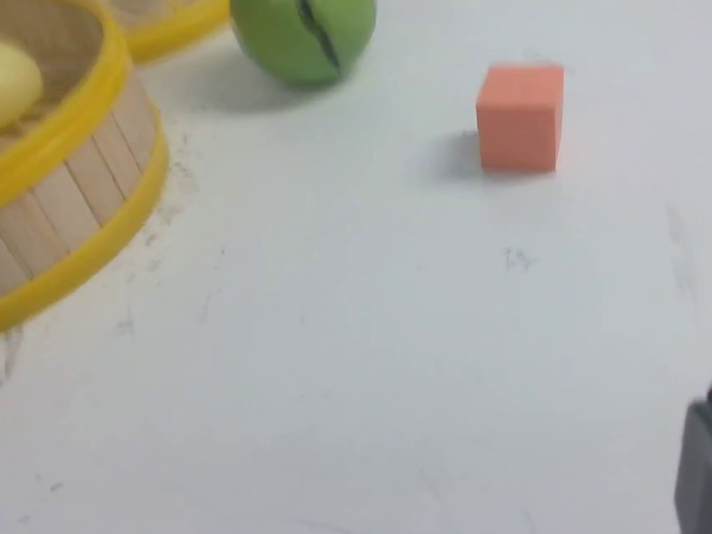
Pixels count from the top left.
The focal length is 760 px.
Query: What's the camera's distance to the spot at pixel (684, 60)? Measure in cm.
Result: About 38.2 centimetres
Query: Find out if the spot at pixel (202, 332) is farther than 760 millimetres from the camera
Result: Nope
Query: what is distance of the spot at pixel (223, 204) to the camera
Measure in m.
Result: About 0.379 metres
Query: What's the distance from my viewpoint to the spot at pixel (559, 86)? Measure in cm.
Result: About 32.6 centimetres
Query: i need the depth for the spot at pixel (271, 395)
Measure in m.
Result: About 0.286 metres
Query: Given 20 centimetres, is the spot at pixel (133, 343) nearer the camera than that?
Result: Nope
